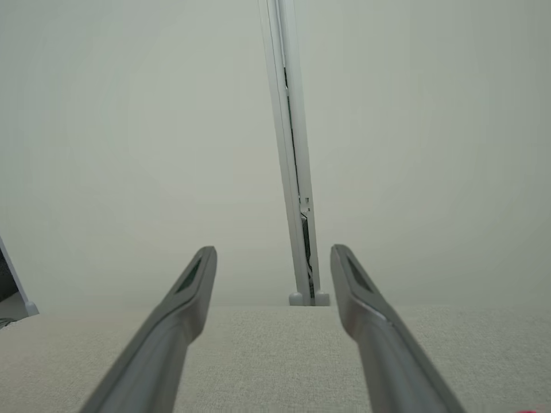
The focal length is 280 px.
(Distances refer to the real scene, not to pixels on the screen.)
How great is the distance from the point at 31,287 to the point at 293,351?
1.017 metres

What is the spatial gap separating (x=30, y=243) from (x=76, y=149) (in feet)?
1.250

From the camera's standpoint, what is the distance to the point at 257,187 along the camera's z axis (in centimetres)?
72.1

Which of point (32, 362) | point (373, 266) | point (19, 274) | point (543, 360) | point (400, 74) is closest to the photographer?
point (543, 360)

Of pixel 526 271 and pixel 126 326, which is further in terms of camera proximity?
pixel 526 271

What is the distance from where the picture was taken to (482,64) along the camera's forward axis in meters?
0.568

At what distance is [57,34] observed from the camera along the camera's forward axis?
0.678 meters

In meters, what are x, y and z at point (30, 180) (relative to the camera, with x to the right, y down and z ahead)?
(-0.732, -0.076, 0.809)

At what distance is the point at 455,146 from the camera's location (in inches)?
24.42

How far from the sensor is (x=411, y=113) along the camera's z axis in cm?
62.0

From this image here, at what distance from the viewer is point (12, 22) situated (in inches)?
26.94

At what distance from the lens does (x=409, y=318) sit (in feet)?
1.411

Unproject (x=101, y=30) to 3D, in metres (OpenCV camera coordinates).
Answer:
(-0.422, -0.428, 0.661)

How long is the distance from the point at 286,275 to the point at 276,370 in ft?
1.381

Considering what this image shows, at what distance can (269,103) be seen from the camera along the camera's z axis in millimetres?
665

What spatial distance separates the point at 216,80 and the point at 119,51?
256mm

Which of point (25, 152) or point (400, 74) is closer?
point (400, 74)

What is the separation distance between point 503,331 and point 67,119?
1028 millimetres

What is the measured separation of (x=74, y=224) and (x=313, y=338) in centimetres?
79.8

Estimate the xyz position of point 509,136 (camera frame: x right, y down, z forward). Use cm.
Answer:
(49.2, -14.7, 59.4)

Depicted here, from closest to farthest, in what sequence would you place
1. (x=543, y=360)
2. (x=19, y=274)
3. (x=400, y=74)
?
(x=543, y=360) → (x=400, y=74) → (x=19, y=274)

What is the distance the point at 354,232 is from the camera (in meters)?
0.717

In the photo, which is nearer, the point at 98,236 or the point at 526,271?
the point at 526,271
